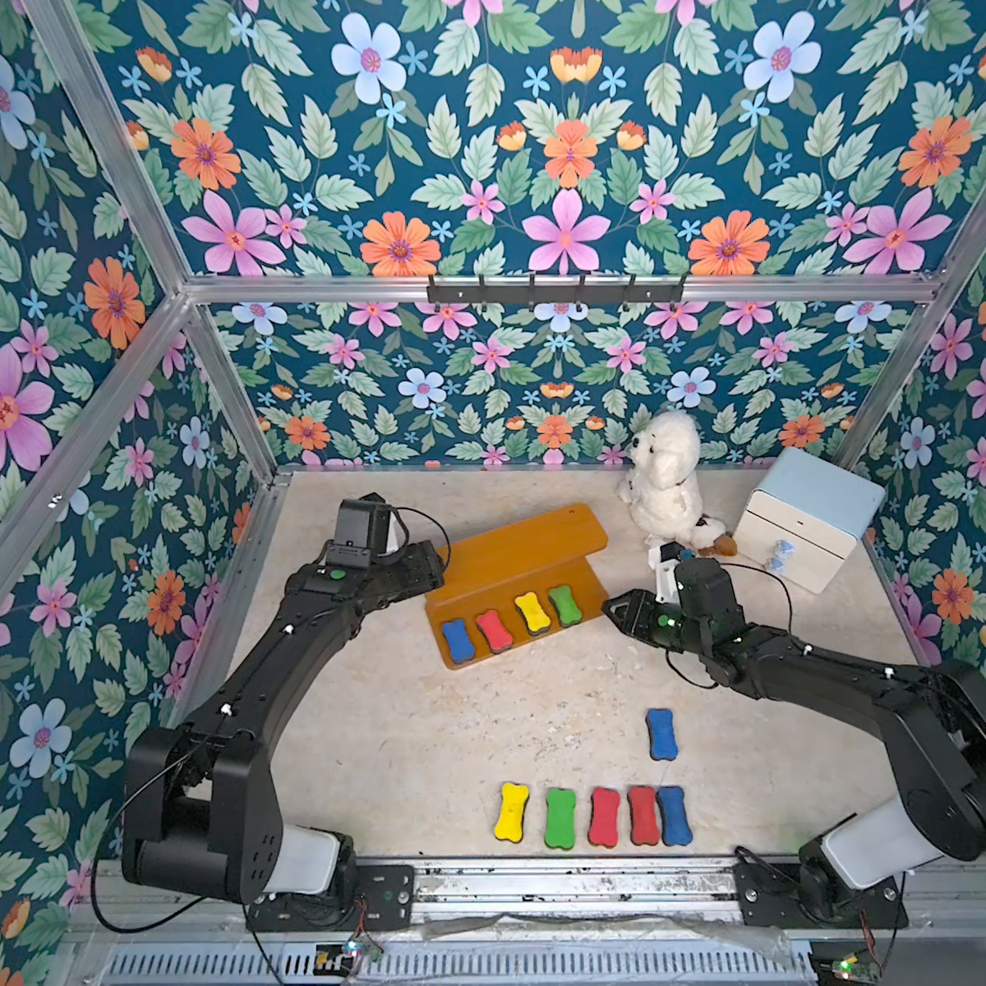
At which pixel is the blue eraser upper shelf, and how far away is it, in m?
(676, 828), 0.788 m
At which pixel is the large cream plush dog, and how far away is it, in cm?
(663, 484), 99.0 cm
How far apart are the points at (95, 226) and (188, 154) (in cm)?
15.6
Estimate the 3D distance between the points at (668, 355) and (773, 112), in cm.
38.3
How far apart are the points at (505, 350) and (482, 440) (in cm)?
21.2
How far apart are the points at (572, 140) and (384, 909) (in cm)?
101.7
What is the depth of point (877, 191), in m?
0.853
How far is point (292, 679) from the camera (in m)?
0.512
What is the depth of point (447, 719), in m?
0.907
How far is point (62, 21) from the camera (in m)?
0.690
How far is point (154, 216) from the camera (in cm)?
86.0
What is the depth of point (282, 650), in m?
0.527
